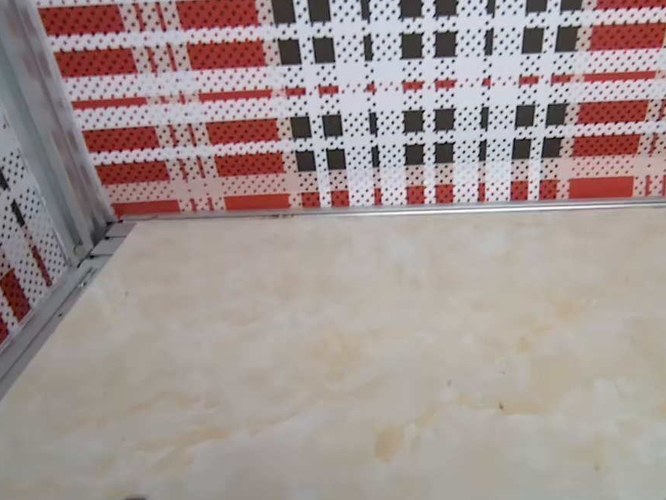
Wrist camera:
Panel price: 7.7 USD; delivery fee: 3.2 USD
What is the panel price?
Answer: 7.7 USD
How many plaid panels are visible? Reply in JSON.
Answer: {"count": 2}
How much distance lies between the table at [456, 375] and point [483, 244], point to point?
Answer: 14.5 cm
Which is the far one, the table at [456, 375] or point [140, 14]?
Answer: point [140, 14]
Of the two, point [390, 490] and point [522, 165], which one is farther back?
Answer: point [522, 165]
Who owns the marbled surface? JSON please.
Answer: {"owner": null, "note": "can't tell from the photo"}
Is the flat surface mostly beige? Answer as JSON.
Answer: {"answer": "yes"}
